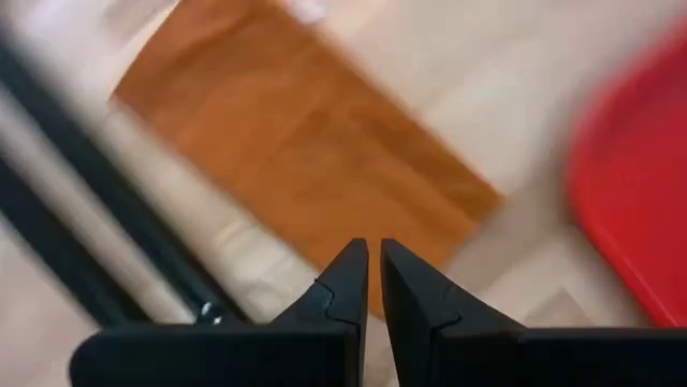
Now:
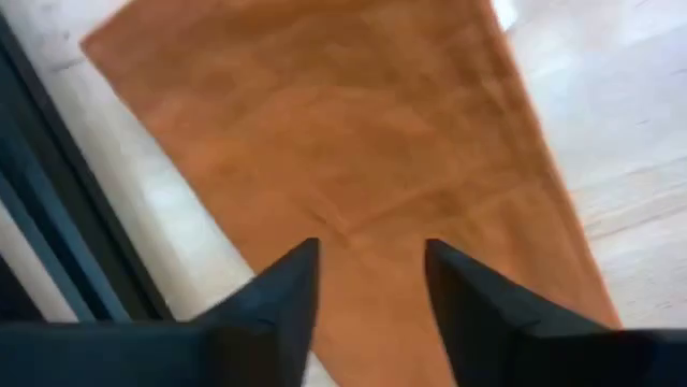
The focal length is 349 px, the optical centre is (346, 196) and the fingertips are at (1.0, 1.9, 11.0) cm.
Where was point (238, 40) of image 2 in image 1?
[184, 70]
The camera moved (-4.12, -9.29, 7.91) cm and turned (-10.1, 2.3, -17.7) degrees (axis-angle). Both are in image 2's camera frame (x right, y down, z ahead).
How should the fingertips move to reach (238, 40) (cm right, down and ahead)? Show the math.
Same point in image 1: (184, 70)
Lens distortion: small
With the camera's turn undone = (184, 70) rotated by (10.1, -2.3, 17.7) degrees = (212, -60)
Disparity in y = -60 - 40 = -100 px
Pixels from centre = -60 - 196 = -256 px
Depth = (focal length * move down - pixels from centre * move ahead) / disparity = (349 * (-9.29) - (-256) * 7.91) / (-100) = (-3242.21 - (-2024.96)) / (-100) = -1217.25 / (-100) = 12.2 cm
Right of the camera = (x - centre x) * depth / focal length = (238 - 346) * 12.2 / 349 = -3.8 cm
Down from the camera = (y - centre y) * depth / focal length = (40 - 196) * 12.2 / 349 = -5.5 cm
From the fingertips = (right, down, depth) - fingertips = (-3.8, -5.5, 12.2) - (1.0, 1.9, 11.0) = (-4.8, -7.4, 1.2) cm
Between the fingers? no
